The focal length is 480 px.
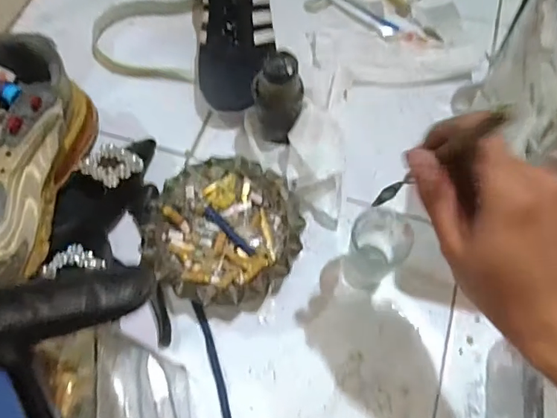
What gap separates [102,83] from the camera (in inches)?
22.24

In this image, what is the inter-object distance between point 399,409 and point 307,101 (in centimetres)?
30.5

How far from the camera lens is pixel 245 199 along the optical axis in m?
0.467

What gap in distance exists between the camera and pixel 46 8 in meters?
0.611

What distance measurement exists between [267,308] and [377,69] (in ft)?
1.026

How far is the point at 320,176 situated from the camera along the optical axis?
45.0cm

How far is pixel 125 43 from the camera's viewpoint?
1.948ft

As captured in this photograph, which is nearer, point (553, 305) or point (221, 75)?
point (553, 305)

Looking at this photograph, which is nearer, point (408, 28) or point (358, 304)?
point (358, 304)

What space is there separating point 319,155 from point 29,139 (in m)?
0.259

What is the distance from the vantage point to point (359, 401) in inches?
16.28

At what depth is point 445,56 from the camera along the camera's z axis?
0.572 meters

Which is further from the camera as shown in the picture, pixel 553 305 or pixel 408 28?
pixel 408 28

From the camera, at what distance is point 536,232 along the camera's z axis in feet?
0.775

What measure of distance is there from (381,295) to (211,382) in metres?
0.175

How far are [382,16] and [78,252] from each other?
1.488 ft

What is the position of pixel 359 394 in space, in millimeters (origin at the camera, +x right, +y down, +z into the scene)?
(71, 162, 416)

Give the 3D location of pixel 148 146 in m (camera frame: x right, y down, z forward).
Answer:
(-0.141, -0.067, 0.514)

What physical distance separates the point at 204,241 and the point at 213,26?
247 mm

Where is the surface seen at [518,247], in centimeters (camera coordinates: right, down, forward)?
(12.1, 1.9, 24.0)

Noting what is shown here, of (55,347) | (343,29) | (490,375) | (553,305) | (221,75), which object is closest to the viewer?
(55,347)

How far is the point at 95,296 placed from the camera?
0.192m

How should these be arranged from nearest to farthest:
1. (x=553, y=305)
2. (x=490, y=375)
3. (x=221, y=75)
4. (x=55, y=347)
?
(x=55, y=347) < (x=553, y=305) < (x=490, y=375) < (x=221, y=75)
